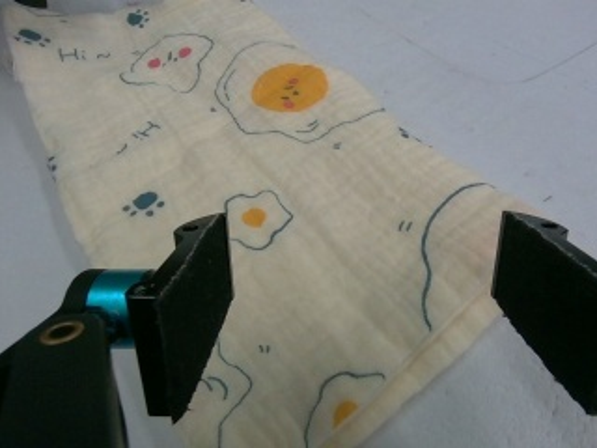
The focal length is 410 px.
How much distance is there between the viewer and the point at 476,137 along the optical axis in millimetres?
185

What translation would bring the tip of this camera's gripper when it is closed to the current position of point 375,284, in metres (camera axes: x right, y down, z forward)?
(0.013, 0.016, 0.035)

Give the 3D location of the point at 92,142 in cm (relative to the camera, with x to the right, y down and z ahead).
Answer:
(-10.6, -4.2, 21.5)

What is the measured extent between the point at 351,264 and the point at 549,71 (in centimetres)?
15.8

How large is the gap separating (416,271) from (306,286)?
0.135 feet

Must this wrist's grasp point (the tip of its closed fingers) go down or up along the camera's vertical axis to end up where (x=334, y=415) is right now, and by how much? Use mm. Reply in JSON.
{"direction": "down", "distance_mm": 52}

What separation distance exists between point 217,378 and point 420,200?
0.337 feet

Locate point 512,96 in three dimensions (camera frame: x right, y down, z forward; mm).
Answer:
(109, -65, 200)

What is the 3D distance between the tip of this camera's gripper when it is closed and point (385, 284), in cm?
4.2

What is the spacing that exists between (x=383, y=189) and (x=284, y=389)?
9.0 cm

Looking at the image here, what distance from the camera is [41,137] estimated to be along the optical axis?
0.223m

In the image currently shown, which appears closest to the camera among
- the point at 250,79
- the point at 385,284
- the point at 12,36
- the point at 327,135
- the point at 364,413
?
the point at 364,413

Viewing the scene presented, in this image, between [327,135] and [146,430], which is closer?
[146,430]

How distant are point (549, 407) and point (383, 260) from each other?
6.9 centimetres

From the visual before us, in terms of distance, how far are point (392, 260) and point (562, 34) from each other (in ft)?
0.613

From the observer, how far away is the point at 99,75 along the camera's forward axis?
0.252m

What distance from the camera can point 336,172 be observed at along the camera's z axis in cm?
18.2

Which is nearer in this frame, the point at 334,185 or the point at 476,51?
the point at 334,185

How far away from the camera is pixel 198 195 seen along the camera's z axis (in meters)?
0.184

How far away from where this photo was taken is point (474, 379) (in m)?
0.123

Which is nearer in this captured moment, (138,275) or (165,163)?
(138,275)

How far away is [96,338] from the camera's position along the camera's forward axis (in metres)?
0.062

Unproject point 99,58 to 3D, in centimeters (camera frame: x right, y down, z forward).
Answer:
(-12.6, -10.5, 26.4)

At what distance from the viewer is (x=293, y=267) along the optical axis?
155 millimetres

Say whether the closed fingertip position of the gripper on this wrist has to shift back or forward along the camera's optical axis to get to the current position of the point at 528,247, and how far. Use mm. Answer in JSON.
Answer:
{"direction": "back", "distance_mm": 25}

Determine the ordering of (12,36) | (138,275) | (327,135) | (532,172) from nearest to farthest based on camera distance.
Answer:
(138,275)
(532,172)
(327,135)
(12,36)

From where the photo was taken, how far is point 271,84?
0.216 metres
